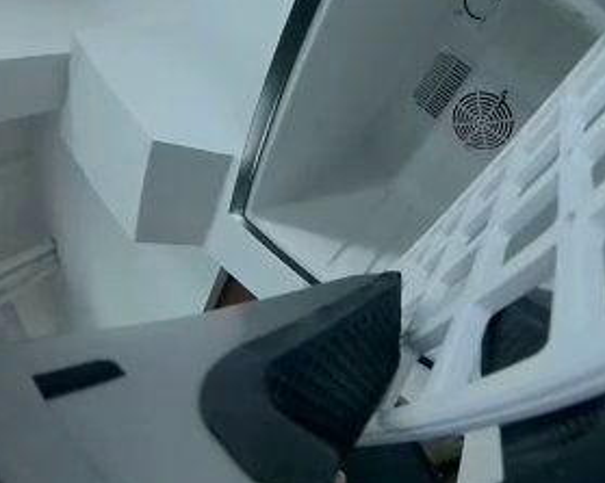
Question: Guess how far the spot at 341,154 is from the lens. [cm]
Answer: 44.3 cm

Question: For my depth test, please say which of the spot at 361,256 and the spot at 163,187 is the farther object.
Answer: the spot at 163,187

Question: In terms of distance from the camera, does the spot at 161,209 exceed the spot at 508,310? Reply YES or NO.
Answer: YES

